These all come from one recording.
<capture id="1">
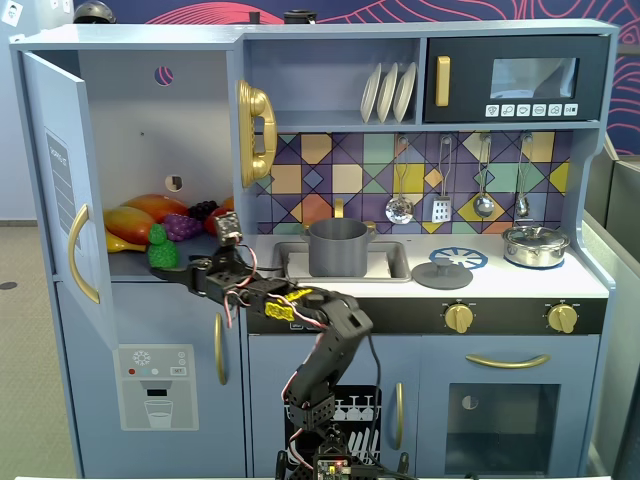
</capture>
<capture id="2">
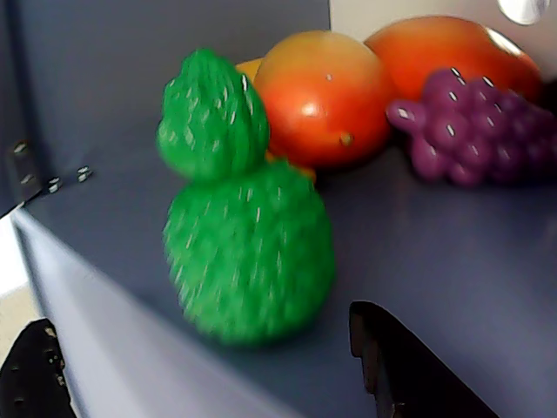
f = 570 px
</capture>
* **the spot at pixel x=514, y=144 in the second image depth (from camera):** 25.9 cm
